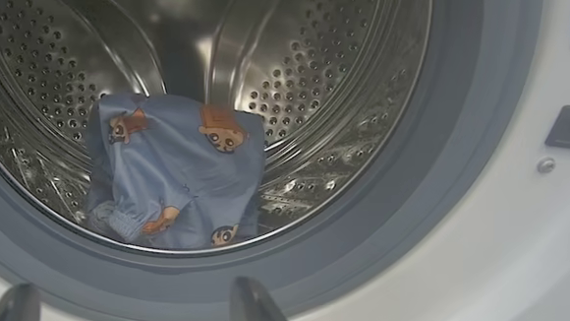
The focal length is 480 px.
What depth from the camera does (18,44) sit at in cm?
56.0

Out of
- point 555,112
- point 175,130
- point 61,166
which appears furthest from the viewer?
point 61,166

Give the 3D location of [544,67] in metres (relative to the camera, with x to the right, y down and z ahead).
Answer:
(0.125, -0.045, 0.287)

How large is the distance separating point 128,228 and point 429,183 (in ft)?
0.713

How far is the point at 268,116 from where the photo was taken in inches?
26.02

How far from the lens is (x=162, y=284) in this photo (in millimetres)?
338

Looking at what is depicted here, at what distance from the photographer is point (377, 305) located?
13.54 inches

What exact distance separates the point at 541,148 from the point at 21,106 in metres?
0.558

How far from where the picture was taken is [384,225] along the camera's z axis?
31.5 centimetres

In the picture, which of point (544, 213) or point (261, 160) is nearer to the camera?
point (544, 213)

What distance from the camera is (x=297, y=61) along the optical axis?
2.102 ft

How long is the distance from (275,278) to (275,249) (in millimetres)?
44

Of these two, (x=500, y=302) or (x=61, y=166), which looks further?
(x=61, y=166)

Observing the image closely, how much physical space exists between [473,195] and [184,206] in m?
0.207

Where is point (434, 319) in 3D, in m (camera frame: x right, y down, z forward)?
(0.097, 0.106, 0.351)

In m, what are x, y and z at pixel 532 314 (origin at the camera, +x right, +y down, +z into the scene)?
(0.149, 0.097, 0.342)

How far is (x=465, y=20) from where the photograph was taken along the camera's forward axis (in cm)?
28.9

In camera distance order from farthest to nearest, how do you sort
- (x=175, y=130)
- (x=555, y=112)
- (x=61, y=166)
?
(x=61, y=166)
(x=175, y=130)
(x=555, y=112)

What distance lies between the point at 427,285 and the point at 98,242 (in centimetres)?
23.7

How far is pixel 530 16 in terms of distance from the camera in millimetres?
272

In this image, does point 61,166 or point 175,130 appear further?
point 61,166

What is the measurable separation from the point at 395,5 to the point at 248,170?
0.979 ft

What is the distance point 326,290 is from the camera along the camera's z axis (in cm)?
32.5
